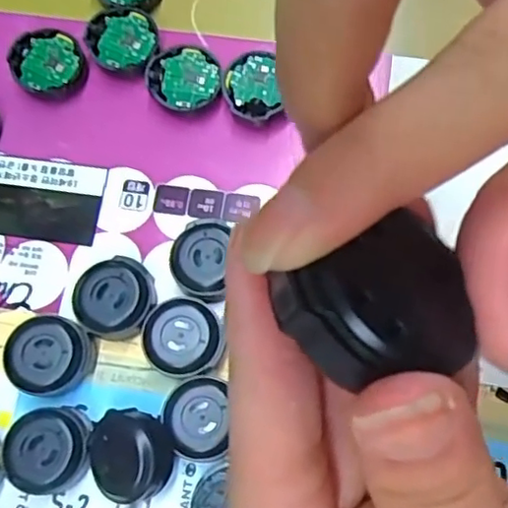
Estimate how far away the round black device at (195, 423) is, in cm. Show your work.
Opposite edges: (199, 376), (199, 460)
Actual size ~ 3.0 cm
Size in the image = 460 - 376 = 84 px
Focal length ~ 630 px
Distance from the camera = focal length * actual size / size in the image = 630 * 3.0 / 84 = 22.5 cm
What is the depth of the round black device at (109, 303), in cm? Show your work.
Opposite edges: (71, 298), (156, 298)
Actual size ~ 3.3 cm
Size in the image = 156 - 71 = 85 px
Distance from the camera = focal length * actual size / size in the image = 630 * 3.3 / 85 = 24.5 cm
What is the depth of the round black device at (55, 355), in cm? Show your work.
Opposite edges: (2, 355), (96, 355)
Actual size ~ 3.5 cm
Size in the image = 96 - 2 = 94 px
Distance from the camera = focal length * actual size / size in the image = 630 * 3.5 / 94 = 23.5 cm
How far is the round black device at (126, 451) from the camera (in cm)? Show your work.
Opposite edges: (131, 409), (131, 504)
Actual size ~ 3.4 cm
Size in the image = 504 - 409 = 95 px
Distance from the camera = focal length * actual size / size in the image = 630 * 3.4 / 95 = 22.5 cm
